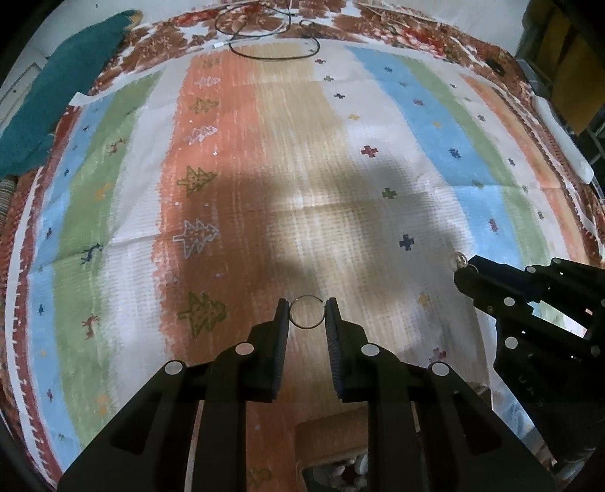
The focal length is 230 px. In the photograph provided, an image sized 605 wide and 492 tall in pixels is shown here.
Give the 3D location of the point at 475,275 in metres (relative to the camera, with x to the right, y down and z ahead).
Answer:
(0.103, 0.016, 0.114)

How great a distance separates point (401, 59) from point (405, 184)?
400mm

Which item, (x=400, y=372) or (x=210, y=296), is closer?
(x=400, y=372)

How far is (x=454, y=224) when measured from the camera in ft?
0.705

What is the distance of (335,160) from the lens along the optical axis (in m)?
0.231

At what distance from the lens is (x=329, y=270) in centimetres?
19.2

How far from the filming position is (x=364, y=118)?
261 mm

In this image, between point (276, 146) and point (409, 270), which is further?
point (276, 146)

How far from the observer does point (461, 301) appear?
0.188 m

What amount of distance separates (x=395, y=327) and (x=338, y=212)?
0.377 feet

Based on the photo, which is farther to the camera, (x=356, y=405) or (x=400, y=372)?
(x=356, y=405)

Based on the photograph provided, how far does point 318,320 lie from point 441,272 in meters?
0.127

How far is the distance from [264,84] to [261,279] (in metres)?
0.278

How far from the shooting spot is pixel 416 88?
31.5cm

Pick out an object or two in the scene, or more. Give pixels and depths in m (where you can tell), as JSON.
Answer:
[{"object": "striped cloth", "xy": [114, 182], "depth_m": 0.202}, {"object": "thin metal ring", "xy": [307, 312]}]

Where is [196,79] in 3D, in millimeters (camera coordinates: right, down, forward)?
(-178, -276, 272)

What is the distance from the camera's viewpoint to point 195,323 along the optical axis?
16.3cm

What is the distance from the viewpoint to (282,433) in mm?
140
